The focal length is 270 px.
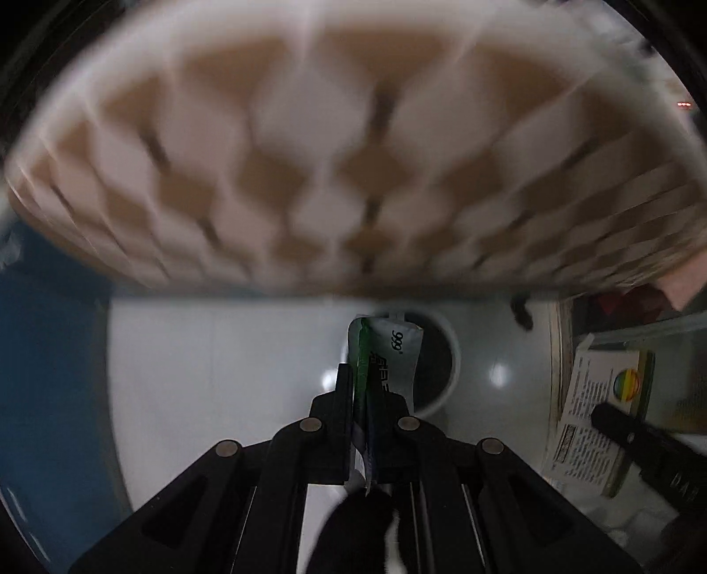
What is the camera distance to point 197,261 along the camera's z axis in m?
0.206

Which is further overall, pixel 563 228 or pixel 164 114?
pixel 563 228

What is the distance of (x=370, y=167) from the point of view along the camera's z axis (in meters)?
0.116

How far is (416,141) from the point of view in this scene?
99 mm

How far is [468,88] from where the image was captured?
6.9 centimetres

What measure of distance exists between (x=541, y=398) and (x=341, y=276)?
940mm

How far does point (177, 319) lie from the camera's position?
0.824 metres

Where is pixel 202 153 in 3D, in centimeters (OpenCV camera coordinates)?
(-7.1, -6.7, 9.7)

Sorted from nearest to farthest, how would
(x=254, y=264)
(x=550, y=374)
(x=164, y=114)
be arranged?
(x=164, y=114), (x=254, y=264), (x=550, y=374)

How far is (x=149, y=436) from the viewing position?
0.763 meters

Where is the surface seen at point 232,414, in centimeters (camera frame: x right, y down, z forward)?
(-41.5, 39.0, 78.1)

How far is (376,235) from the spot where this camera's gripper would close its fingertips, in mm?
95

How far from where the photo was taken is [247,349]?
80.9 centimetres

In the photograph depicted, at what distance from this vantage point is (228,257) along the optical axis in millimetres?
203

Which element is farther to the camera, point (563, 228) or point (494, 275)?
point (494, 275)

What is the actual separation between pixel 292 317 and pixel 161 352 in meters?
0.561

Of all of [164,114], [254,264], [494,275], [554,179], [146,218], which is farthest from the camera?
[494,275]

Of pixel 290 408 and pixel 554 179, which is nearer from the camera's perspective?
pixel 554 179

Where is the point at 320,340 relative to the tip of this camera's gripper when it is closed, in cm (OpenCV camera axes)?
(-10.5, 9.0, 67.8)

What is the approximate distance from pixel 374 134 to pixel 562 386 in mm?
1070

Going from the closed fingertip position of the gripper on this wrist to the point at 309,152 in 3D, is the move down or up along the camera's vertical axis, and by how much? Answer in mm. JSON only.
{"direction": "up", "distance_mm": 100}

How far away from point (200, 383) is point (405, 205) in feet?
3.050

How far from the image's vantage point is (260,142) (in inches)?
3.81

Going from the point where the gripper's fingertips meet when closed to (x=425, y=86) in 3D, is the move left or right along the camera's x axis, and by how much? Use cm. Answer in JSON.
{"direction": "right", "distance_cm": 2.5}

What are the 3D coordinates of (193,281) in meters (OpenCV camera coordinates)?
(-0.180, -0.019, 0.261)

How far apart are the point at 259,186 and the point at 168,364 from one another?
0.987 meters

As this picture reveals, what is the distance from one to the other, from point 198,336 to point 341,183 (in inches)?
35.23
